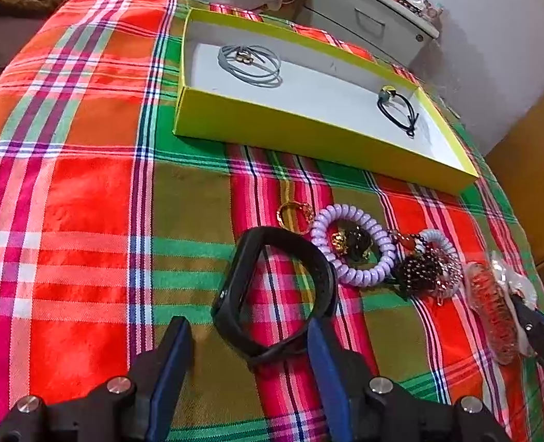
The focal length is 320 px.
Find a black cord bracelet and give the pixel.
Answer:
[400,109]

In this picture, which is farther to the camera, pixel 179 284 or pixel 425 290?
pixel 425 290

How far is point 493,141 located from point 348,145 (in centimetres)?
151.9

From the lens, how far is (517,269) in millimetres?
288

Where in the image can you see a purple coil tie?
(356, 272)

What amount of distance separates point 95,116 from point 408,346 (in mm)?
229

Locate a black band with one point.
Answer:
(325, 272)

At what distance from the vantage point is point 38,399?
0.186ft

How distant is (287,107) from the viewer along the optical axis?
0.792 feet

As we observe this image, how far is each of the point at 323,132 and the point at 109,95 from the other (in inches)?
5.59

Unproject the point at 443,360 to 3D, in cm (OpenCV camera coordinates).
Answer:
(11.0, 8.5, 16.5)

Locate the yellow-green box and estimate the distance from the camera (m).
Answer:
[305, 130], 0.193 m

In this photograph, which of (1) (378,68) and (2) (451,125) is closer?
(1) (378,68)

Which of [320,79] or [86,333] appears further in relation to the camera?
[320,79]

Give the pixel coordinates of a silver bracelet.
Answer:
[251, 63]

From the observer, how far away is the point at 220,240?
153 mm

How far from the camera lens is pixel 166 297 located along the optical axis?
0.414 ft

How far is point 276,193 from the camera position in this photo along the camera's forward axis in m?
0.184

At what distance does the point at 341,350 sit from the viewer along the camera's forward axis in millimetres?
94

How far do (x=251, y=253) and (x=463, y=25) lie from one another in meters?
1.496

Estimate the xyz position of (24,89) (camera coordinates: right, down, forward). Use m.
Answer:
(-0.163, -0.094, 0.152)

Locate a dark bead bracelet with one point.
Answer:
[424, 272]

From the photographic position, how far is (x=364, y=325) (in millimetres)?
159
